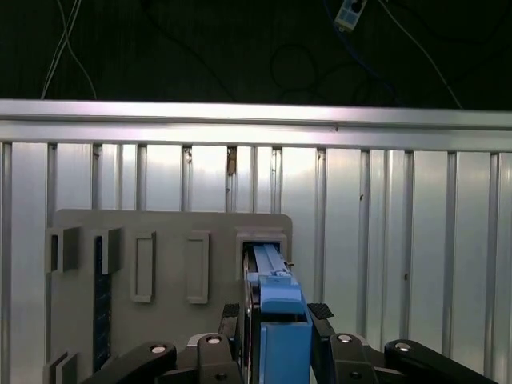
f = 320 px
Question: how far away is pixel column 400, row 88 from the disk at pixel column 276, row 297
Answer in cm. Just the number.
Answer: 120.5

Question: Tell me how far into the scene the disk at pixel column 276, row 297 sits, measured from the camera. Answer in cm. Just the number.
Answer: 12.7

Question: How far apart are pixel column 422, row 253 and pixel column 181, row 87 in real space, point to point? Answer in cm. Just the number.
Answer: 102.9

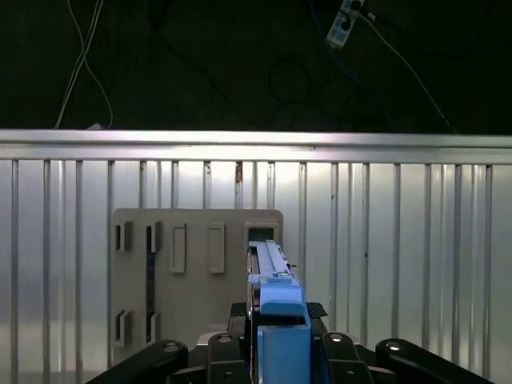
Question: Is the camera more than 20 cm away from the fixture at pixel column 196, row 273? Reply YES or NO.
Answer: YES

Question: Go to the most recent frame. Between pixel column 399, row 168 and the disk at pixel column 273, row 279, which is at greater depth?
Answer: pixel column 399, row 168

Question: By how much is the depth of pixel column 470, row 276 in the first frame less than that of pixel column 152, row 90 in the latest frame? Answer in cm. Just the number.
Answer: 95.0

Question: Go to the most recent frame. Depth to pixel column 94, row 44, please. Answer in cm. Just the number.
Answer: 122.9

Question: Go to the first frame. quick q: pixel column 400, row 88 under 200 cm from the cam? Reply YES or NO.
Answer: YES

